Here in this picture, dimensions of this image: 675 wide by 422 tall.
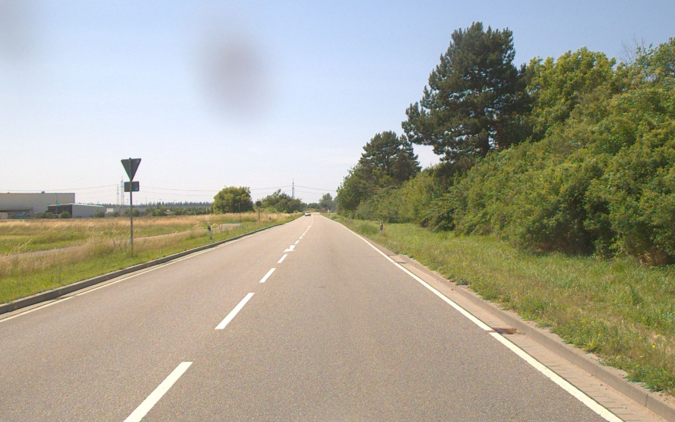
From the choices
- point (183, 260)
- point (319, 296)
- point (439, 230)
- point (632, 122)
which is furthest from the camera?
point (439, 230)

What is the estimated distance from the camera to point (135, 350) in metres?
7.83

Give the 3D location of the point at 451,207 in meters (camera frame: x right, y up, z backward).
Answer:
(6.63, 0.18, -38.63)

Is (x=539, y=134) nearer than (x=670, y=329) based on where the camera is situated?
No

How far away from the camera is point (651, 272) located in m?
13.2

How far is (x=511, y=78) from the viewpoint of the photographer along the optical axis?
42813 millimetres

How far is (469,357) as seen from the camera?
7.23 metres

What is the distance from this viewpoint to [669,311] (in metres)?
9.50

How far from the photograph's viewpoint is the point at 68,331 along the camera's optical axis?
30.9 feet

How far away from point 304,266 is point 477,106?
2471 cm

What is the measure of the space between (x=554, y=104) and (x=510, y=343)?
34804 mm

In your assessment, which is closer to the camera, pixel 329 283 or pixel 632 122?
pixel 329 283

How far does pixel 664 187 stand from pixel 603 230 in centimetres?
388

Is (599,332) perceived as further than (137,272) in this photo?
No

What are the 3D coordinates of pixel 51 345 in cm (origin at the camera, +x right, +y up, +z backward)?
(-357, -161, -846)

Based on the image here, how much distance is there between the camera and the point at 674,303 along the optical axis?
33.6 feet

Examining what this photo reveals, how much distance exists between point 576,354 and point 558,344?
0.50m

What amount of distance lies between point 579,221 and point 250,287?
35.6ft

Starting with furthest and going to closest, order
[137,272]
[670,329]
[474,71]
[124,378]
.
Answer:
[474,71], [137,272], [670,329], [124,378]

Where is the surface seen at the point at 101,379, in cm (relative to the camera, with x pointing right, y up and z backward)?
(-223, -152, -640)

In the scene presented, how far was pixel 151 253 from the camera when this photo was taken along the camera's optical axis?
84.2ft

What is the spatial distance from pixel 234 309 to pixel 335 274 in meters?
6.15

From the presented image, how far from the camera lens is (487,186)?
3323cm
